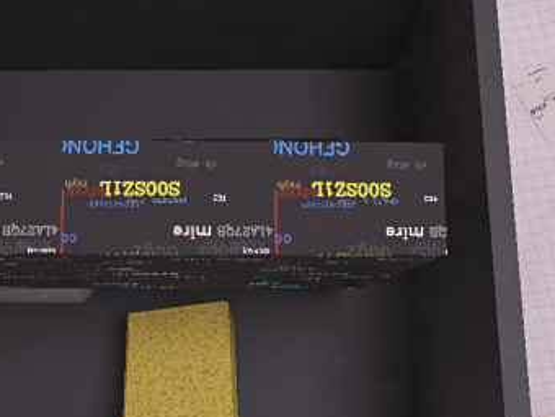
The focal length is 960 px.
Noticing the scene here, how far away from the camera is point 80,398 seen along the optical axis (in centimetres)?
66.7

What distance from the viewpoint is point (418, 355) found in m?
0.664

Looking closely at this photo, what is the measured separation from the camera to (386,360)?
687 mm

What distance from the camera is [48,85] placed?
0.731 meters

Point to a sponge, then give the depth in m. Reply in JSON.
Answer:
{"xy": [182, 391], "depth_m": 0.598}

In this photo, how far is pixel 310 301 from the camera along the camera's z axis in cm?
69.6

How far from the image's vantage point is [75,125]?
72.3cm

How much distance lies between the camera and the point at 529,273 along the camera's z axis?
2.342 ft

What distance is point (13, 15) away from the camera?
64.7 centimetres
